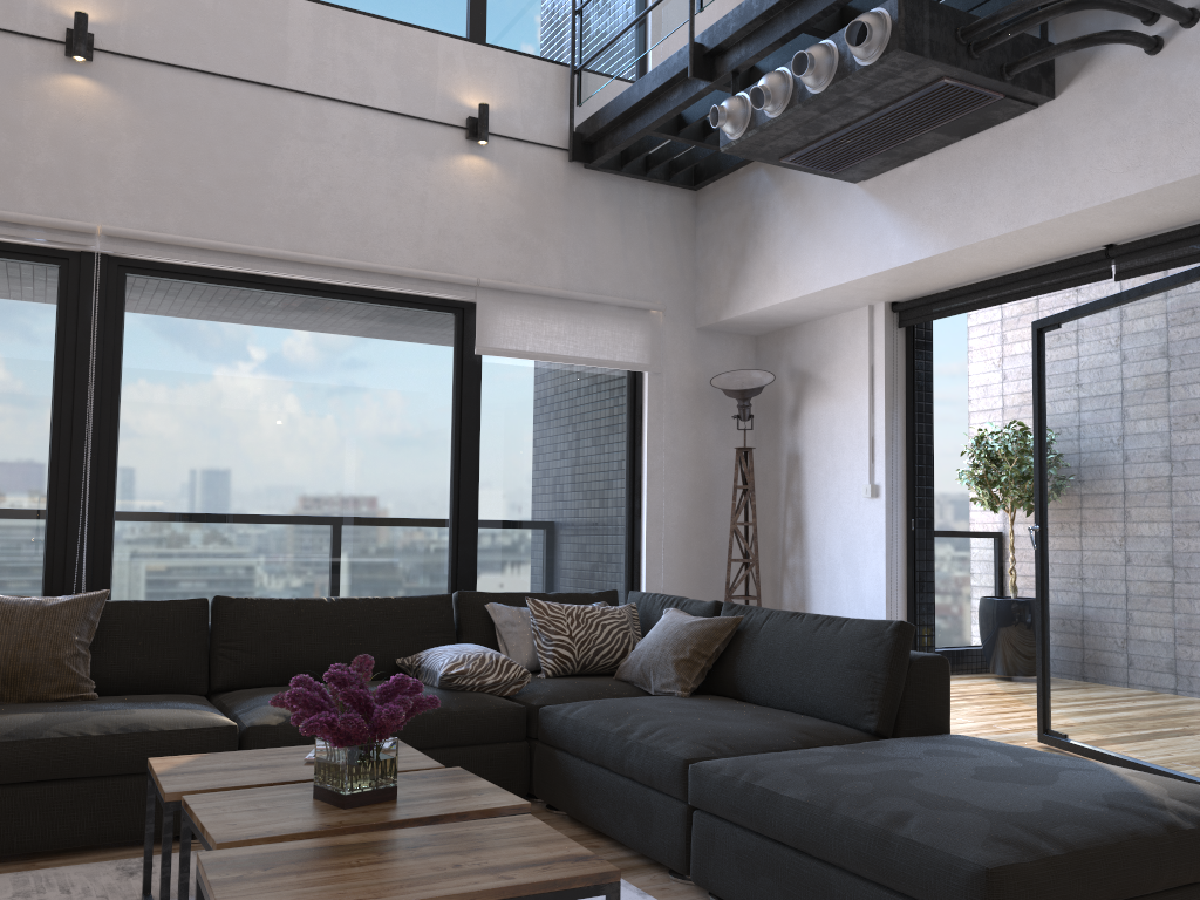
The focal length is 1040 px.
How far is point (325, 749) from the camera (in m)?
2.740
